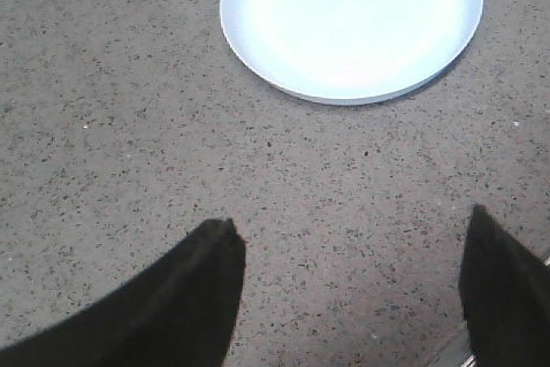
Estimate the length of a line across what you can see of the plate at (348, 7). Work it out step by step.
True size ≈ 18.1 cm
Edge pixels: (220, 6), (481, 6)
Size in pixels = 481 − 220 = 261 px
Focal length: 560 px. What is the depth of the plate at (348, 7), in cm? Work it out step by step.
Distance from the camera = focal length × true size ÷ size in pixels = 560 × 18.1 ÷ 261 = 38.8 cm
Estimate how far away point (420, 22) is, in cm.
39.8
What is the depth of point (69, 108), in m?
0.379
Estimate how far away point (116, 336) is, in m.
0.073
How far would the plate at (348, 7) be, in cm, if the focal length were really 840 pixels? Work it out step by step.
Distance from the camera = focal length × true size ÷ size in pixels = 840 × 18.1 ÷ 261 = 58.3 cm
